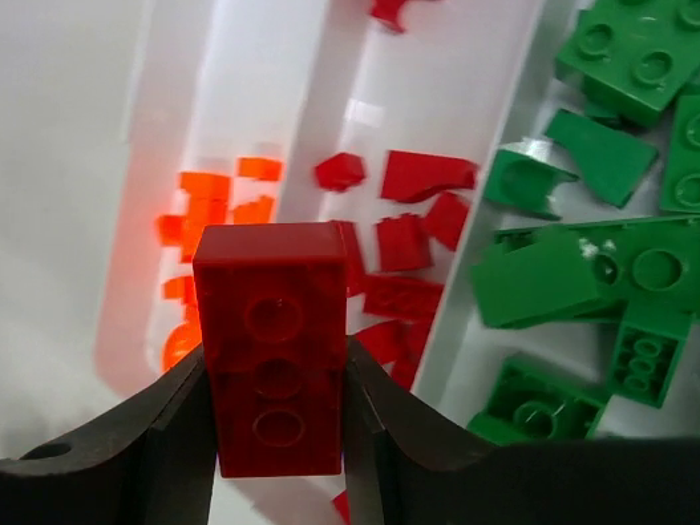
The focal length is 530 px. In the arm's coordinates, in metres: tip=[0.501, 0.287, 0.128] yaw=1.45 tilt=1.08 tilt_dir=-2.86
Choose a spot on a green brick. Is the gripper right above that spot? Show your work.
Green brick: at (652, 330)
Where the gripper would land: (394, 338)
Offset right in the image ~ 0.086 m
Offset up in the image ~ 0.003 m
Image right, in the arm's axes = (cos(yaw), sin(yaw)) = (cos(1.45), sin(1.45)) = (0.121, 0.993)
Image up, in the arm's axes = (-sin(yaw), cos(yaw)) = (-0.993, 0.121)
Move = offset right * image right + offset up * image up = 0.086 * (0.121, 0.993) + 0.003 * (-0.993, 0.121) = (0.007, 0.086) m
Goal = tip + move = (0.501, 0.287) + (0.007, 0.086) = (0.508, 0.373) m
Length of the move = sqrt(0.007**2 + 0.086**2) = 0.086 m
Lined up (within 0.02 m)? 0.086 >= 0.02, so no
